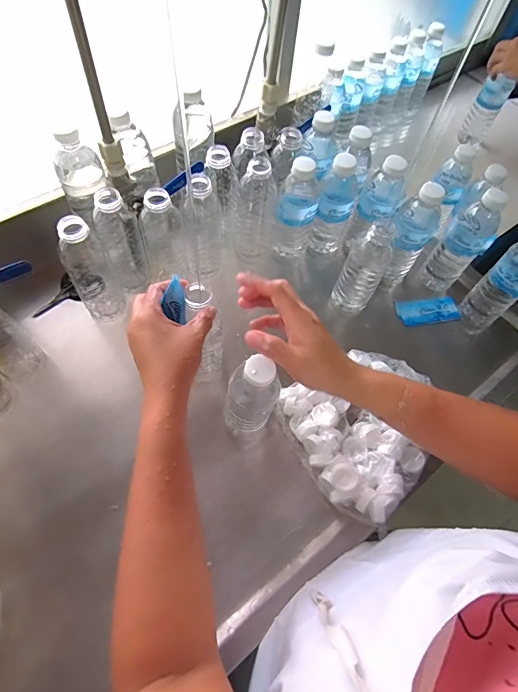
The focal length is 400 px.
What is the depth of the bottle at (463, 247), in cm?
60.3
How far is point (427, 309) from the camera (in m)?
0.638
